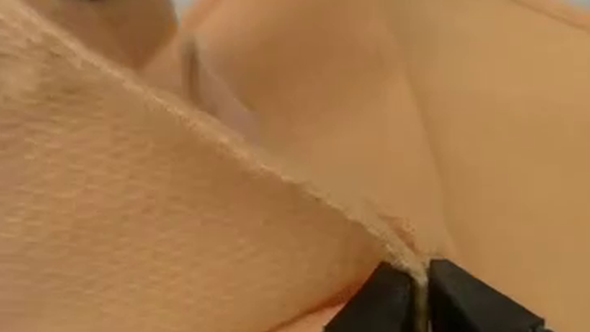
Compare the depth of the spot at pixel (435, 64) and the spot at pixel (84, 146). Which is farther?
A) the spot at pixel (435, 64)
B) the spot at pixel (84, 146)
A

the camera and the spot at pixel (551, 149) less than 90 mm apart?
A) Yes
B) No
B

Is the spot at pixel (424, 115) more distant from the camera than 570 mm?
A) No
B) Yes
A

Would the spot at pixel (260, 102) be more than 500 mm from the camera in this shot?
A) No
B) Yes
A

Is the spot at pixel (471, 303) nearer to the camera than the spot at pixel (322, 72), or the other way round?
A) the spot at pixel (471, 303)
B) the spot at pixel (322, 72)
A

